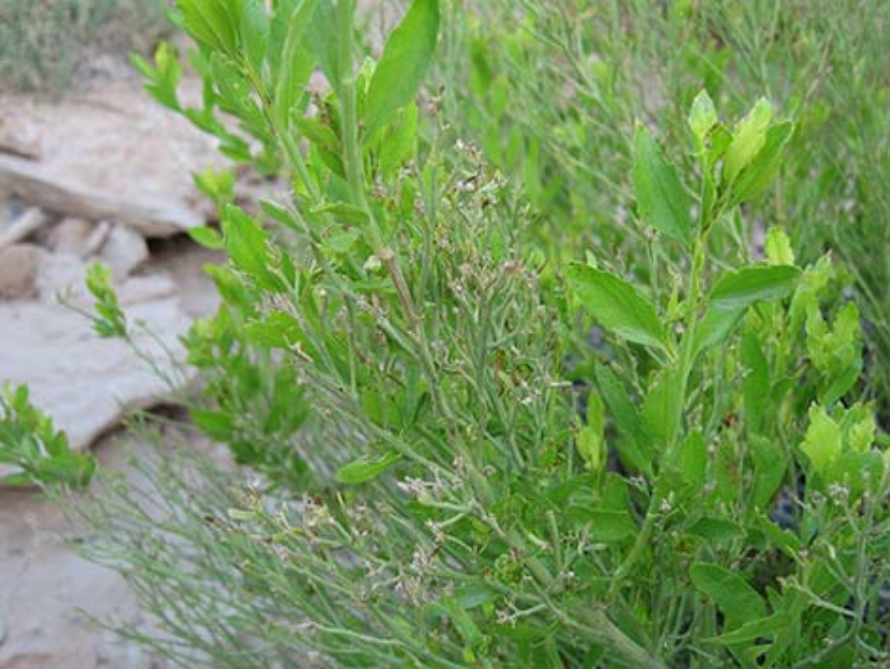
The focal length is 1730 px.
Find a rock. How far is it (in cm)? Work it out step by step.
Pixel: (78, 237)
Opposite edges: (48, 239), (110, 230)
Size in pixels = sqrt((110 - 48)^2 + (239 - 230)^2) = 63 px
Actual size: about 10.0 cm
Distance = focal length * actual size / size in pixels = 1730 * 10.0 / 63 = 274.6 cm
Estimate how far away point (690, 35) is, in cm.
184.5
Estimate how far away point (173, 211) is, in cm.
278.0
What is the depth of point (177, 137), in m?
3.010
